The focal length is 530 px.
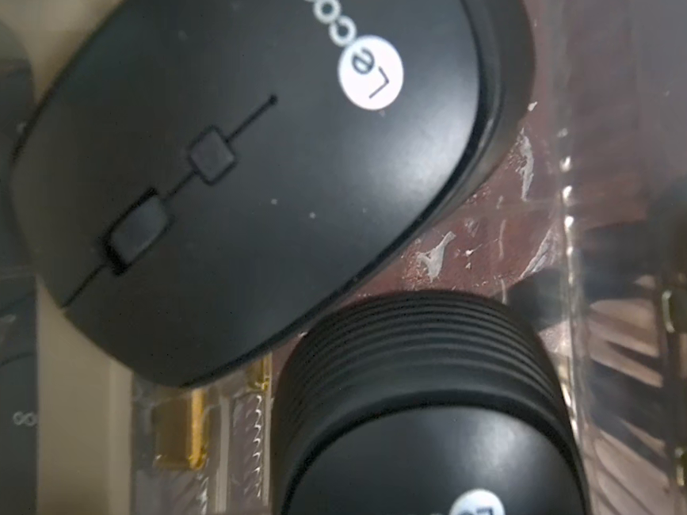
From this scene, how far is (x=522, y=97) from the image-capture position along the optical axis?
0.09 metres

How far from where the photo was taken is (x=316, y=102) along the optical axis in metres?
0.08

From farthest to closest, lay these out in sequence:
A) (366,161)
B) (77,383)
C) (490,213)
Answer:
(490,213) > (77,383) > (366,161)

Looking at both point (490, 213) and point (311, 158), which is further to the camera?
point (490, 213)

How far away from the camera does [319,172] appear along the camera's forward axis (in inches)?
3.32

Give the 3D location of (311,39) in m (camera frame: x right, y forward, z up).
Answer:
(-0.005, 0.083, 0.031)

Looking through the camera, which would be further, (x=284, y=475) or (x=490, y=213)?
(x=490, y=213)

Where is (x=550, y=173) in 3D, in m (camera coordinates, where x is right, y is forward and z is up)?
(0.105, 0.264, 0.039)

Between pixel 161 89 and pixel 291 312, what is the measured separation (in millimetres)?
40

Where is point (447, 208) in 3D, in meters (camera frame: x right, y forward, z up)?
(0.017, 0.085, 0.007)

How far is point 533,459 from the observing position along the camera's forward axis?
0.09 m

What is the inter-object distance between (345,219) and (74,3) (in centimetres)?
7.4

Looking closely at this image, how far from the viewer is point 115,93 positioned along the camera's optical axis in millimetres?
93

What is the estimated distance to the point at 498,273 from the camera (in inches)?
10.54

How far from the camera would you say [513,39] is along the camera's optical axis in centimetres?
8.2

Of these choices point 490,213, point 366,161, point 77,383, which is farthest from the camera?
point 490,213

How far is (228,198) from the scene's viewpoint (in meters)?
0.09

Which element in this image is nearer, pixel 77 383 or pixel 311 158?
pixel 311 158

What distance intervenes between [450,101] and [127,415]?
0.09 metres

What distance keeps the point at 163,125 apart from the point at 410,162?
4.1 centimetres

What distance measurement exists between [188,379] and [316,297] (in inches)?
1.14

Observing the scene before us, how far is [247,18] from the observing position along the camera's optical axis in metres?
0.09
